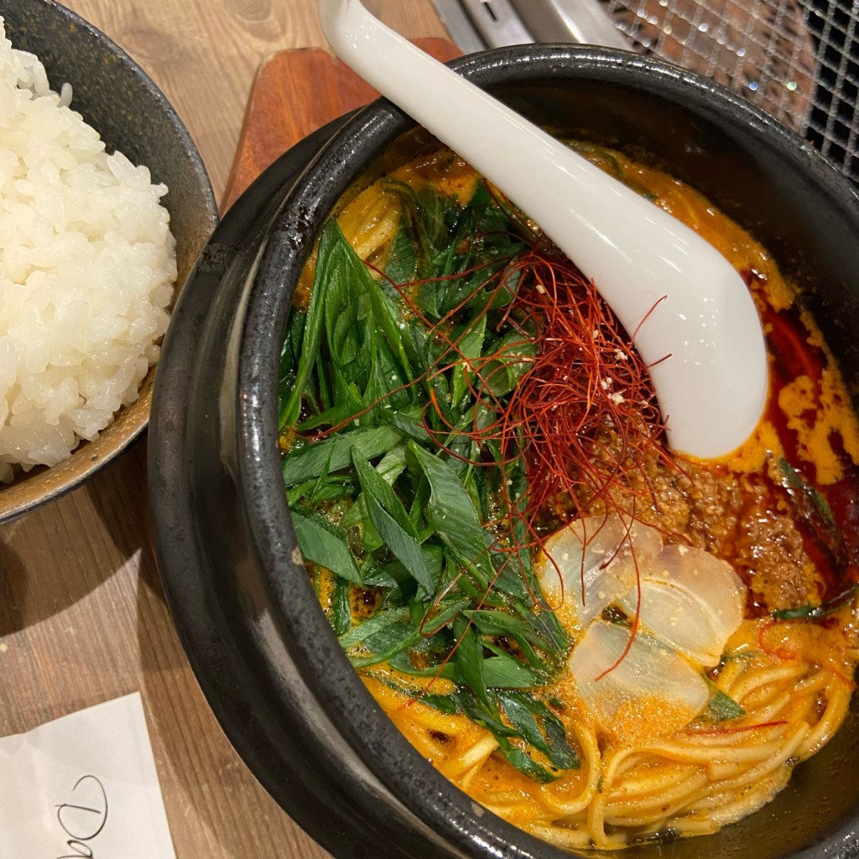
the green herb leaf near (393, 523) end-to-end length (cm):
4.0
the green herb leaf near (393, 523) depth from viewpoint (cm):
30.1
